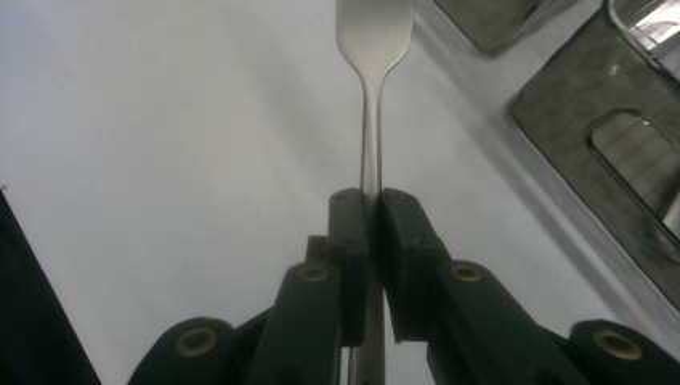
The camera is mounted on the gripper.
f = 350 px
<question>The spot at (409, 125) is how far from the camera?
A: 10.4 cm B: 19.1 cm</question>
<answer>B: 19.1 cm</answer>
<question>Estimate the distance from the camera to the spot at (185, 191).
A: 18.3 cm B: 35.5 cm</question>
<answer>A: 18.3 cm</answer>
<question>How far is the spot at (563, 85) from where the picture was taken?
A: 26.2 cm B: 14.9 cm C: 8.4 cm D: 46.1 cm</question>
<answer>B: 14.9 cm</answer>
<question>Given the spot at (502, 226) and the spot at (581, 77), return the one closer to the camera.
A: the spot at (502, 226) B: the spot at (581, 77)</question>
<answer>B: the spot at (581, 77)</answer>
<question>the depth at the spot at (93, 162)?
A: 33.8 cm B: 10.4 cm C: 60.9 cm D: 18.7 cm</question>
<answer>D: 18.7 cm</answer>
